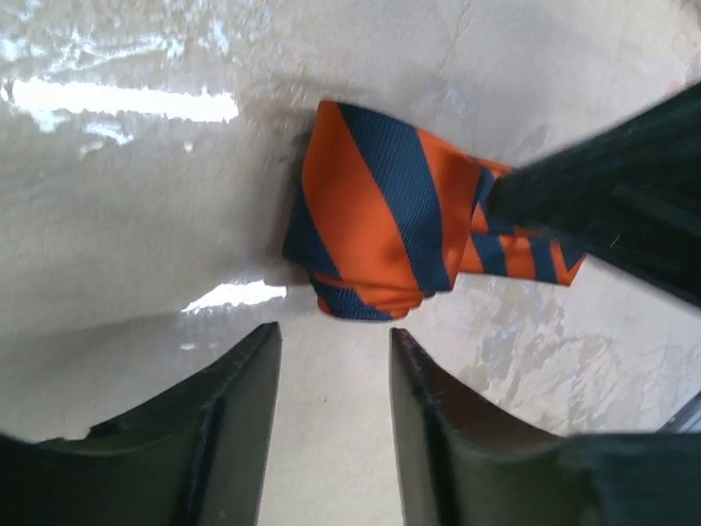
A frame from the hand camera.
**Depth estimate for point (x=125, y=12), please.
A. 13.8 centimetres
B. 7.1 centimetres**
A. 13.8 centimetres

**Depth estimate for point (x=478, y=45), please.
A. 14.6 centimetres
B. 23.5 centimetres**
B. 23.5 centimetres

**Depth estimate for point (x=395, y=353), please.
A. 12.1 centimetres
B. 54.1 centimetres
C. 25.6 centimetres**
A. 12.1 centimetres

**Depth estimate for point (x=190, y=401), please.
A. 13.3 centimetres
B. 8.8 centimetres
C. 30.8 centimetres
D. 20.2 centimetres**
B. 8.8 centimetres

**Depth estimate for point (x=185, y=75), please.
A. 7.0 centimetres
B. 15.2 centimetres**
B. 15.2 centimetres

